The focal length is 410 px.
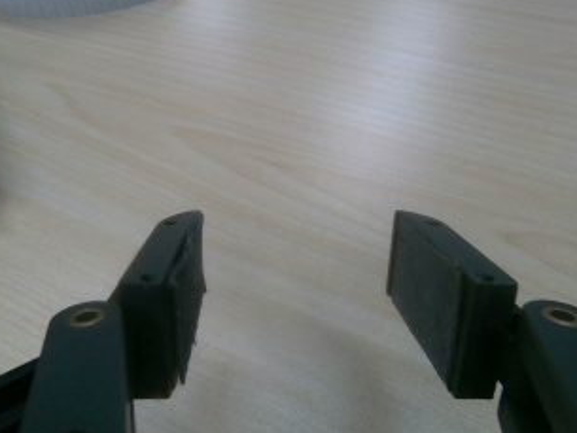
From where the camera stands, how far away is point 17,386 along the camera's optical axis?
58 mm

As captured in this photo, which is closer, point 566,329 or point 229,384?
point 566,329

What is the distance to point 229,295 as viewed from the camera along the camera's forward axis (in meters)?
0.133

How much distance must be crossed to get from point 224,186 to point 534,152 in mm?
137

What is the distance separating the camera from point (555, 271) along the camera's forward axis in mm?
146

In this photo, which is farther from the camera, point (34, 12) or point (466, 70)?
point (34, 12)

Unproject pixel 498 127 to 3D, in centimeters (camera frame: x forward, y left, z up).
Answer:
(20.0, -9.9, 4.2)

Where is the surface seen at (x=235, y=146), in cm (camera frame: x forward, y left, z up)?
(18.4, 2.4, 3.2)

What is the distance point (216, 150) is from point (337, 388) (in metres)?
0.111

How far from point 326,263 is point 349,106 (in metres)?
0.097

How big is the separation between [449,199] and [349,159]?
0.044 meters

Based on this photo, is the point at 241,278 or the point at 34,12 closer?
the point at 241,278

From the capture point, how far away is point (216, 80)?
0.724ft

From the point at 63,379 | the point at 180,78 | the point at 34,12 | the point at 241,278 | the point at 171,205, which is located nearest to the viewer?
the point at 63,379

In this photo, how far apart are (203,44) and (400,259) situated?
208 millimetres

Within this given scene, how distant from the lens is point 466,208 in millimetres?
164

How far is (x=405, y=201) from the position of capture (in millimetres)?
165

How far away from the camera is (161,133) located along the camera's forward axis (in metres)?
0.188

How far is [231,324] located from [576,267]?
0.390ft

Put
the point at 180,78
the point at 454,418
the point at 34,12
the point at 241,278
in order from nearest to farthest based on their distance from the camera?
the point at 454,418 → the point at 241,278 → the point at 180,78 → the point at 34,12

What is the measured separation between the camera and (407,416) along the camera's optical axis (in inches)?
4.41

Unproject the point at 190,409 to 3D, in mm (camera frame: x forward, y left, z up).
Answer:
(110, 27, -52)

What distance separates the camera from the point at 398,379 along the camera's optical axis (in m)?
0.119
